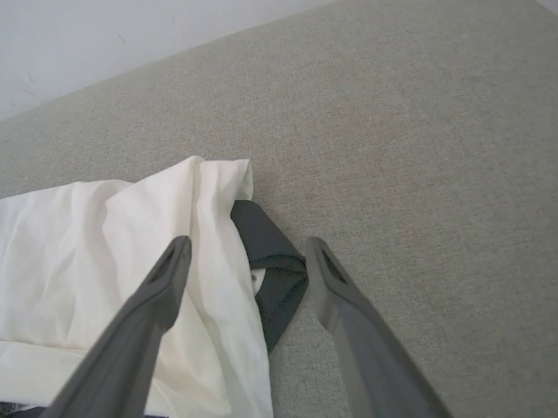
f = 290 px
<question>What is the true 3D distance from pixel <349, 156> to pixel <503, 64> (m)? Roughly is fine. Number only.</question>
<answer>0.17</answer>
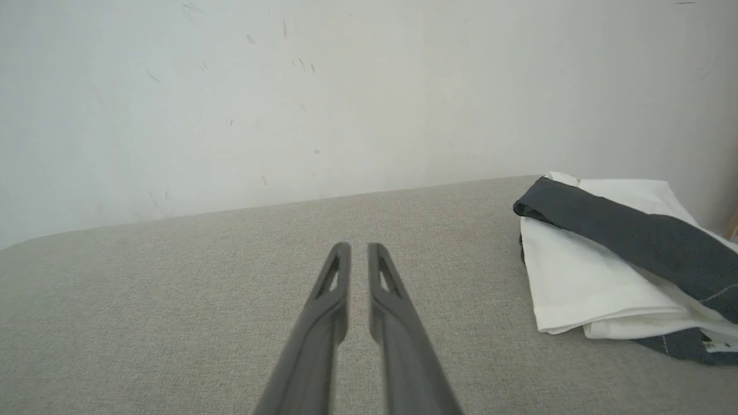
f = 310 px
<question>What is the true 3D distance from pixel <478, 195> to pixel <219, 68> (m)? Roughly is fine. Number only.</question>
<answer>0.49</answer>
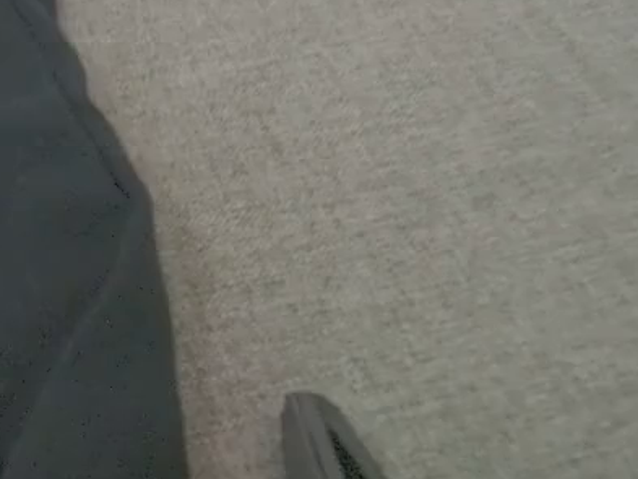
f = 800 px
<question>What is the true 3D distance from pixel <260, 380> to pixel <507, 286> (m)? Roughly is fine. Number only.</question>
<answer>0.04</answer>
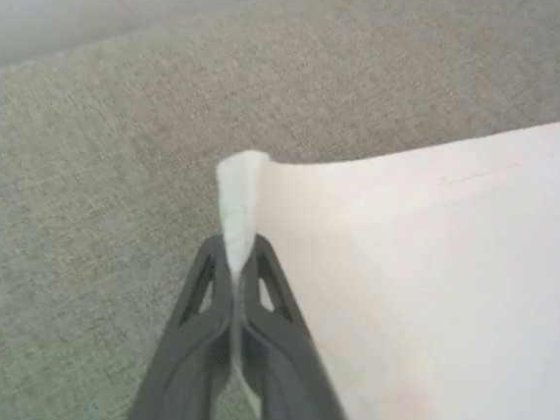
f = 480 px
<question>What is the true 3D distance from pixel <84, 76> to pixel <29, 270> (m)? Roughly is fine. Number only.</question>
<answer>0.08</answer>
